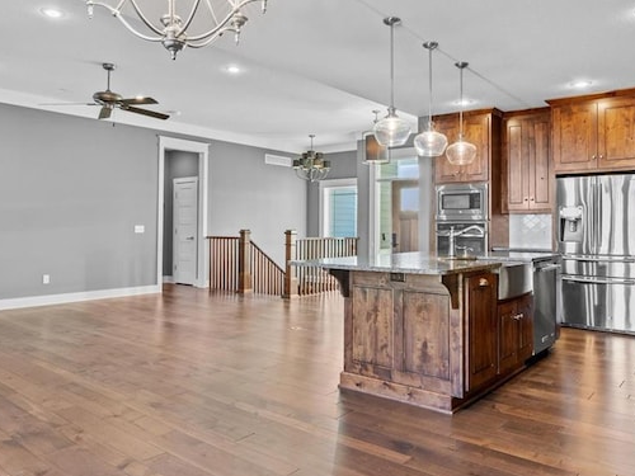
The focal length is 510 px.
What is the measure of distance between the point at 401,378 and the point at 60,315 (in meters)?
4.76

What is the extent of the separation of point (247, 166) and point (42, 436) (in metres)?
7.71

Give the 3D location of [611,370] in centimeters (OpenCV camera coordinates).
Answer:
(229, 103, 390)

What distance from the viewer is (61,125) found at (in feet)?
23.7

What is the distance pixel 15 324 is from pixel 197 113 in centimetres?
388

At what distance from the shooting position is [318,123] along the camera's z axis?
8.53 metres

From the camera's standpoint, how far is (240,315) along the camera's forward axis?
20.4 feet

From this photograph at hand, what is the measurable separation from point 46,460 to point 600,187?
556cm

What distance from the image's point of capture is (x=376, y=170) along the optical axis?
930cm

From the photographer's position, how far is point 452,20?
12.0 ft

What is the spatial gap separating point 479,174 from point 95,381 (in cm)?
481

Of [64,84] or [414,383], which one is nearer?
[414,383]

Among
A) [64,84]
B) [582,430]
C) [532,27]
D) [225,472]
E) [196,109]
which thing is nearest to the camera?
[225,472]

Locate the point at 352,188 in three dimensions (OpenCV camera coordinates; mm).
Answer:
(753, -1065, 10876)

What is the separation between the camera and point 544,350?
4.35m

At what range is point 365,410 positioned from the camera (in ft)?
9.87

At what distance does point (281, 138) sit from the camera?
33.4ft

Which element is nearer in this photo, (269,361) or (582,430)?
(582,430)

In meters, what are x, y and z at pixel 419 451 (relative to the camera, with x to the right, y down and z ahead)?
(0.49, 1.03, 2.44)

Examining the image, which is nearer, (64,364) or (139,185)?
(64,364)

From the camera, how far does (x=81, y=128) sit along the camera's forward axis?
293 inches

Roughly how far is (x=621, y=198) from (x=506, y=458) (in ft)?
13.3

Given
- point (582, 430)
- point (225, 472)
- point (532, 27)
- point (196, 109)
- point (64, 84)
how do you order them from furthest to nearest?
point (196, 109) → point (64, 84) → point (532, 27) → point (582, 430) → point (225, 472)
